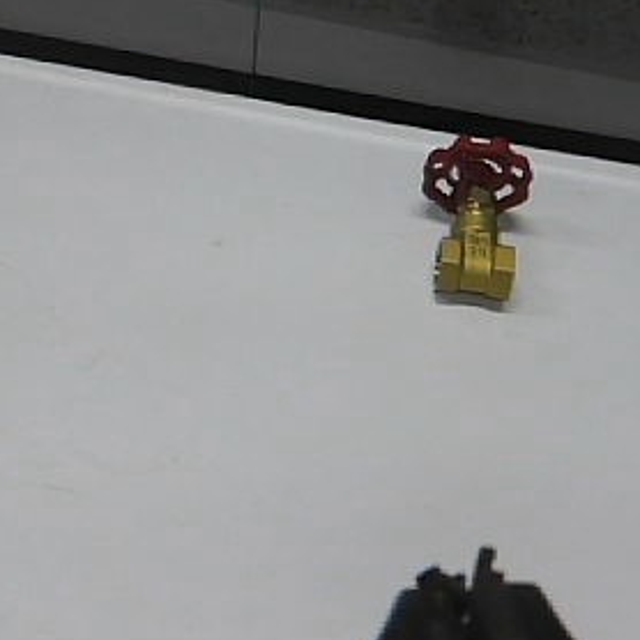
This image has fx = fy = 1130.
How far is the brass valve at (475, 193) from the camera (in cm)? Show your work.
Physical span ≈ 7.2 cm
Edge pixels: (461, 290), (483, 140)
Span in the image = √((483 − 461)² + (290 − 140)²) = 152 px
Depth = focal length × physical span ÷ span in the image = 1130 × 7.2 ÷ 152 = 53.5 cm
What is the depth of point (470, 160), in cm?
51.7
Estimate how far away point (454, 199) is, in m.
0.53
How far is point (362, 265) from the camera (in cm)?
51.0
